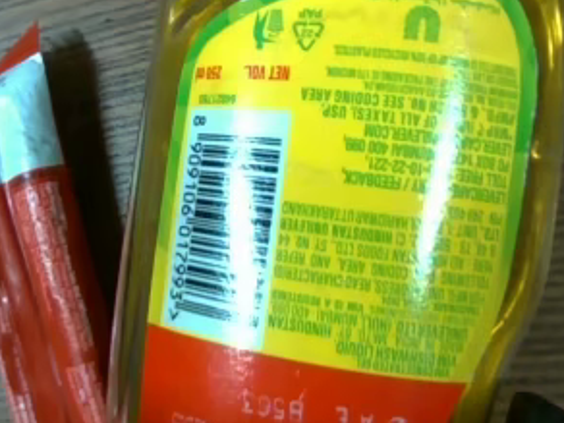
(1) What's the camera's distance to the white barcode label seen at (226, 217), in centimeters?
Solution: 8.6 cm
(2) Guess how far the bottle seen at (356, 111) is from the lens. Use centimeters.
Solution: 8.1 cm
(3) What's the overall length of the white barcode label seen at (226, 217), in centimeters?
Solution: 3.2 cm
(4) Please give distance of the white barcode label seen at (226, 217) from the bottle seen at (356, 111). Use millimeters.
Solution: 22 mm
